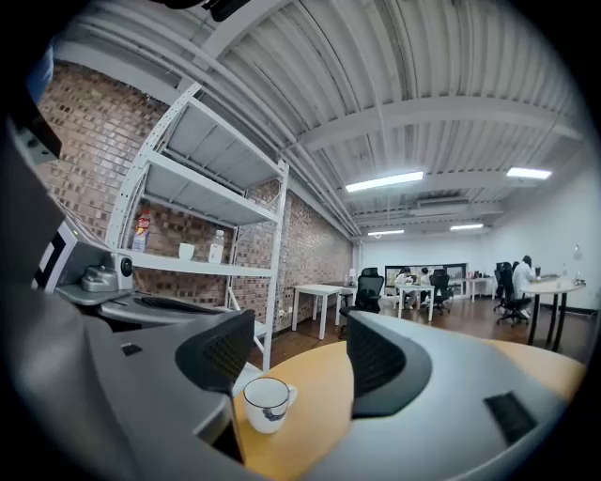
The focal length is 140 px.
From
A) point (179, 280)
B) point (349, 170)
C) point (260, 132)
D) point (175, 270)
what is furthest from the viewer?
point (349, 170)

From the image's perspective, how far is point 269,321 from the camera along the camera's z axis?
951 mm

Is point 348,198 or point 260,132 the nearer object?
point 260,132

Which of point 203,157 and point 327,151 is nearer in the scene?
point 203,157

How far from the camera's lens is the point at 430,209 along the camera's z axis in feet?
8.355

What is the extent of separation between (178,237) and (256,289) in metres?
1.004

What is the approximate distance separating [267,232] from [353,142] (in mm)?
1795

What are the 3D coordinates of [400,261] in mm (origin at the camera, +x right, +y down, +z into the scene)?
(3226, 673, 4015)

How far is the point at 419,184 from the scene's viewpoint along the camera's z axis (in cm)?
214.7

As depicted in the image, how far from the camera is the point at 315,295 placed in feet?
8.946

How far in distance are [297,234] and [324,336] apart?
1.663m

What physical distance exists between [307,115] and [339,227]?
3.085 meters

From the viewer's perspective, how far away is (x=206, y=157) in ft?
2.968

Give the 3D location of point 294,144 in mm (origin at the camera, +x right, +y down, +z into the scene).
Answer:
(-75, -1148, 1494)

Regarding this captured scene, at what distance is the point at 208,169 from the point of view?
105.7 centimetres

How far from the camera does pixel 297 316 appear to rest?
2.112m

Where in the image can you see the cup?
(267, 401)

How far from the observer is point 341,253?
4.236 m
